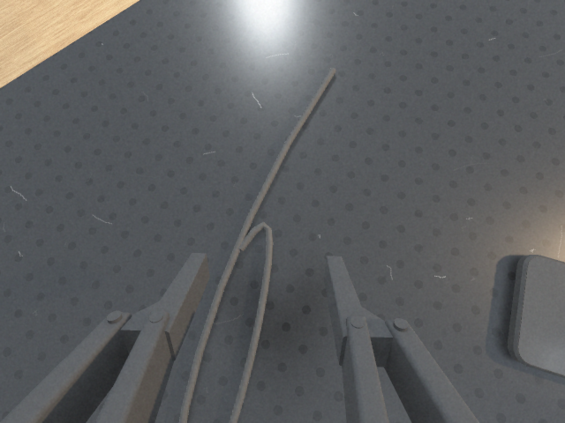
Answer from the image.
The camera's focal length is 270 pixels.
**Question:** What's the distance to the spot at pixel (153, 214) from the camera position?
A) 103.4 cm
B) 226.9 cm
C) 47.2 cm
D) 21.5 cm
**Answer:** D) 21.5 cm

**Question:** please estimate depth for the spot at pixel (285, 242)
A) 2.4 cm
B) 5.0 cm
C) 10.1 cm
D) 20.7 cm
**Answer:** D) 20.7 cm

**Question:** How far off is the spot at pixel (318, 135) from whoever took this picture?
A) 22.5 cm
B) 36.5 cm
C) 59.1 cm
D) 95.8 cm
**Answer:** A) 22.5 cm

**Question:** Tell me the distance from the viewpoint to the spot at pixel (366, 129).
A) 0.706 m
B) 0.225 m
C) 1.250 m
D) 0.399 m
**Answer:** B) 0.225 m

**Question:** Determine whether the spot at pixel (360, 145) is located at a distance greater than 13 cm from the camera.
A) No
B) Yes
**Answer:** B) Yes

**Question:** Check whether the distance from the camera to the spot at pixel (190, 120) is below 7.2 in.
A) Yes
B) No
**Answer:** B) No

